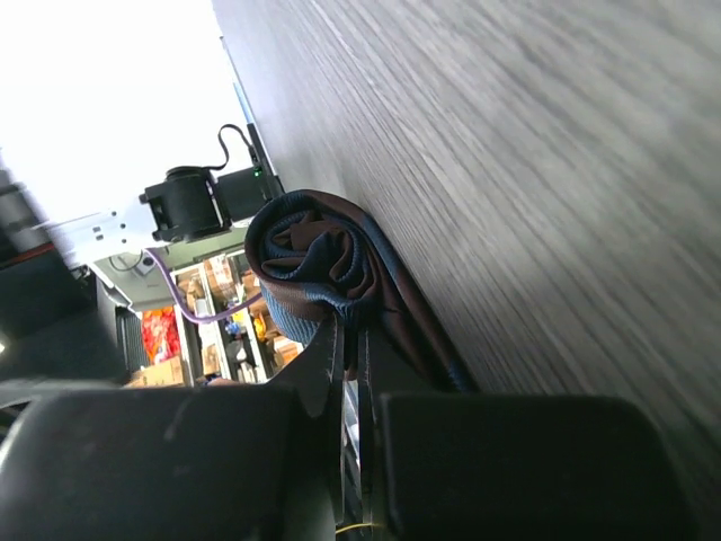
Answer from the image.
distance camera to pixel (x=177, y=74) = 29.2 inches
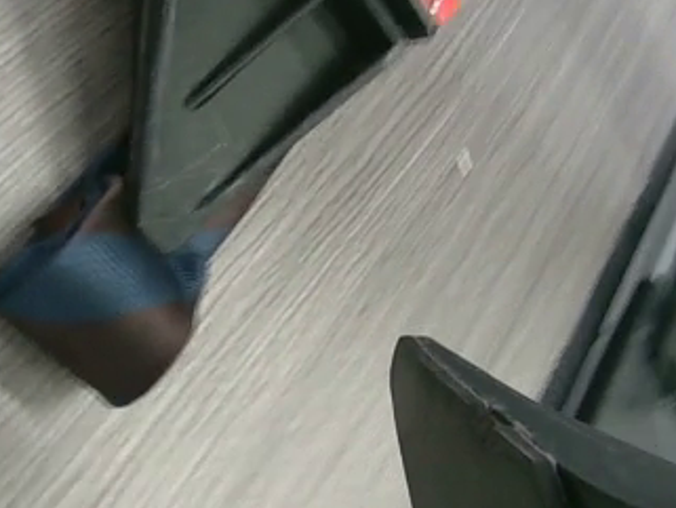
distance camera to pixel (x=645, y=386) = 16.0 inches
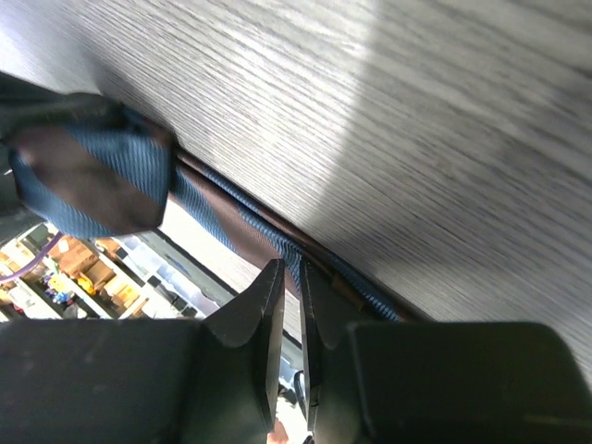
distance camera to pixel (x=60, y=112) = 5.5 inches
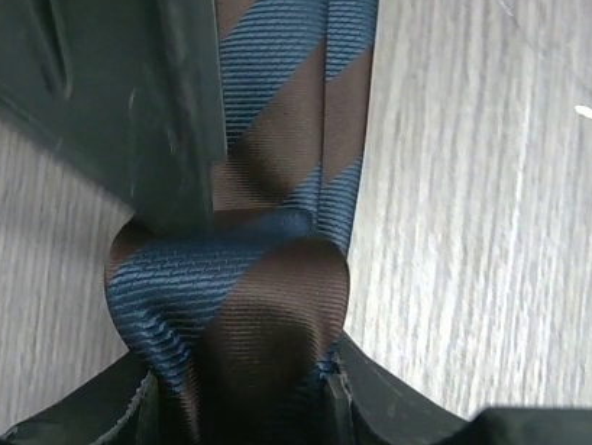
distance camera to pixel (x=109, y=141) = 3.9 inches
